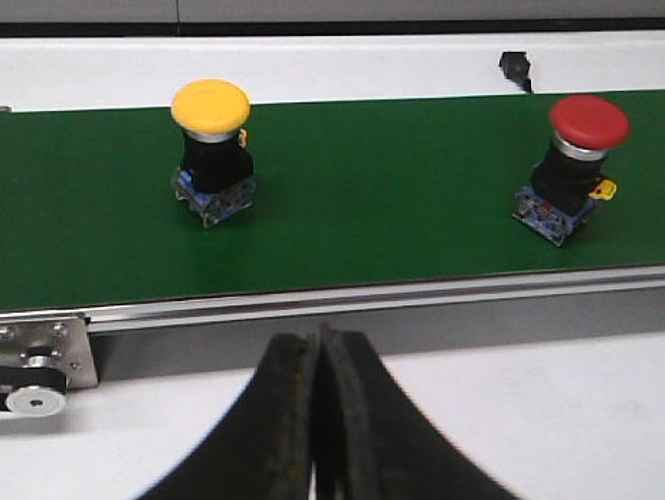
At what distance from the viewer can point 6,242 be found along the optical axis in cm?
36.3

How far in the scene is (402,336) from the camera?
1.421ft

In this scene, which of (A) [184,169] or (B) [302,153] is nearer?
(A) [184,169]

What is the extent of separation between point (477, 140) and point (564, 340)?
0.135m

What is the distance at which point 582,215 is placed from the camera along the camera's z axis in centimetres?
38.1

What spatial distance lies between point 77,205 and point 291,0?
30.9 cm

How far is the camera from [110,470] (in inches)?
14.37

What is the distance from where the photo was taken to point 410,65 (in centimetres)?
60.8

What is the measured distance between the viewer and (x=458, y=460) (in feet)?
0.263

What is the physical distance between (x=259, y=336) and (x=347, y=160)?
0.386 feet

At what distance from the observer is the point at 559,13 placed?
65.5cm

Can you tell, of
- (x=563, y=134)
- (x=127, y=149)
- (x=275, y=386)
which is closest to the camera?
(x=275, y=386)

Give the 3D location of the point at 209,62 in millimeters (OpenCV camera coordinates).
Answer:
(-103, -157, 586)

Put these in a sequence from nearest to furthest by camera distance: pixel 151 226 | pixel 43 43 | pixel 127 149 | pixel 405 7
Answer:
pixel 151 226 → pixel 127 149 → pixel 43 43 → pixel 405 7

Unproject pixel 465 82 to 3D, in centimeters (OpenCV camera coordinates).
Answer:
(11.4, -14.3, 60.0)

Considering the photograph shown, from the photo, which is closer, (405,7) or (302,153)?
(302,153)

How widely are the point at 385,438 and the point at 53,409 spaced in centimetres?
31.3

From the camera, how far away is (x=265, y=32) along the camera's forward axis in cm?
62.0

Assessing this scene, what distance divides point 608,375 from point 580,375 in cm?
1.7

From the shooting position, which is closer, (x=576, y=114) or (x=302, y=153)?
(x=576, y=114)

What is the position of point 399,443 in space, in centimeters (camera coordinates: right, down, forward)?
(0.8, 2.2, 8.3)

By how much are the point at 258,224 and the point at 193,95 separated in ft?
0.265

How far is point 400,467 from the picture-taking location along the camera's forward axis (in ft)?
0.255
